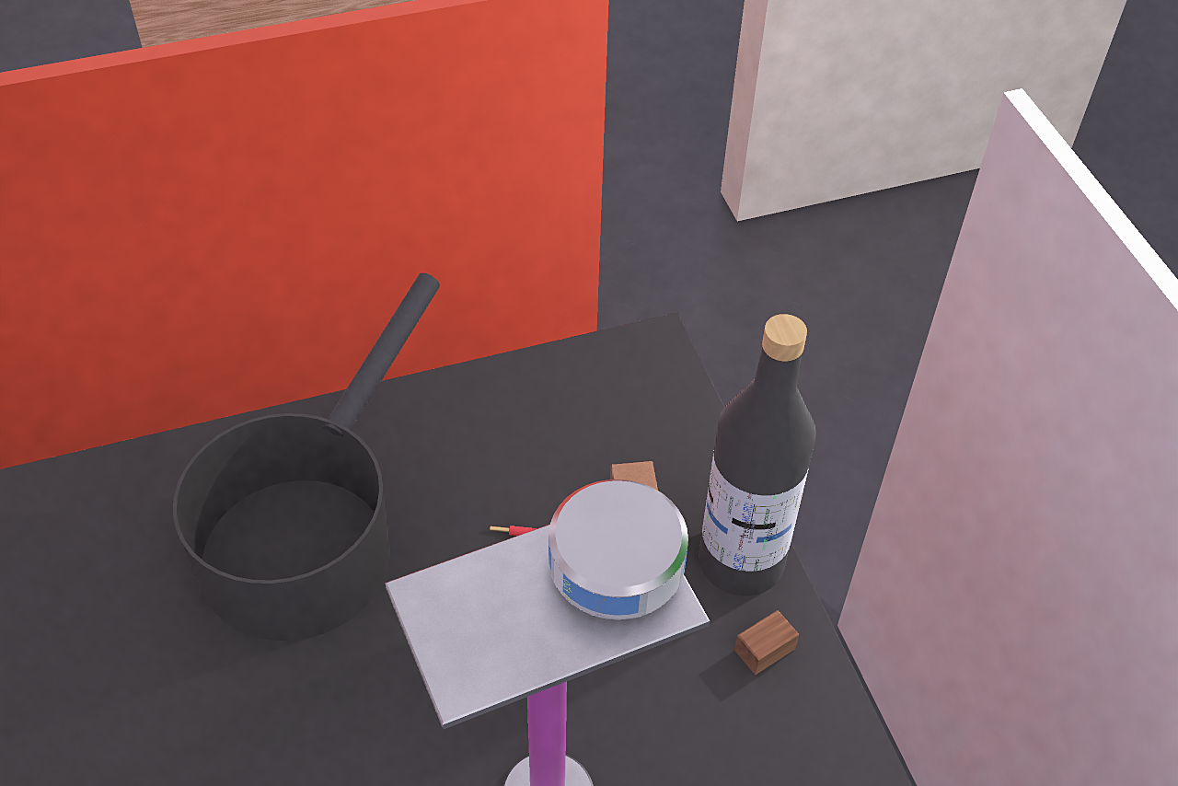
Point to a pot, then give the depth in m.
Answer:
(294, 507), 1.248 m

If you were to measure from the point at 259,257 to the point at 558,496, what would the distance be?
498mm

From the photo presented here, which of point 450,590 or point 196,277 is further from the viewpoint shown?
point 196,277

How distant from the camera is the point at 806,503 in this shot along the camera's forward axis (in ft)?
7.420

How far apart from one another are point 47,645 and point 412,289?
431 millimetres

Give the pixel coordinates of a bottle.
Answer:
[758,469]

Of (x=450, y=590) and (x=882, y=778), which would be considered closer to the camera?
(x=450, y=590)

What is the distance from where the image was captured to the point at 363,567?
114.8 centimetres

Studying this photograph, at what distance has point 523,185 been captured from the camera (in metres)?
1.586

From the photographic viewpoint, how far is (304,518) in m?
1.241

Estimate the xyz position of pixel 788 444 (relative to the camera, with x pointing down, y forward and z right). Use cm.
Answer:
(3.8, 105.3, 15.0)

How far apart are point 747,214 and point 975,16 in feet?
1.762

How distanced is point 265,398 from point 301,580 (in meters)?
0.658

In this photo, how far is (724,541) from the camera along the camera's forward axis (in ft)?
3.784

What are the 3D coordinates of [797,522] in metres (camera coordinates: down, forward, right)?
(0.207, 2.239, 0.334)

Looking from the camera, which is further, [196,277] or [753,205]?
[753,205]

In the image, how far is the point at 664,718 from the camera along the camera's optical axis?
44.49 inches

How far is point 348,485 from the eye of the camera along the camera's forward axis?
1.254 meters

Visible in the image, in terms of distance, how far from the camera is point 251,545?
4.009 feet
